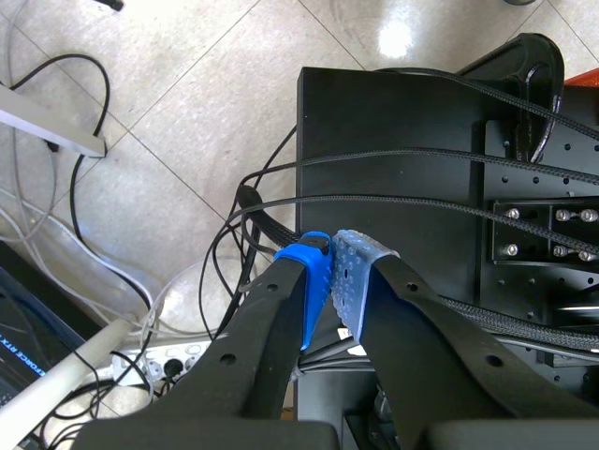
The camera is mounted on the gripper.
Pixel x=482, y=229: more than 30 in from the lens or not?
no
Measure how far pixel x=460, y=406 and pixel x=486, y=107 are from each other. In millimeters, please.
That's roughly 315 mm.
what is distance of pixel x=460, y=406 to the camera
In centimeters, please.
6.8 cm, roughly.
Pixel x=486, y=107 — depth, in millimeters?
About 317 mm from the camera.
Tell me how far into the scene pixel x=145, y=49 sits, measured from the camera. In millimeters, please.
735 mm from the camera.
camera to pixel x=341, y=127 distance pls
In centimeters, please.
Approximately 30.2 cm.
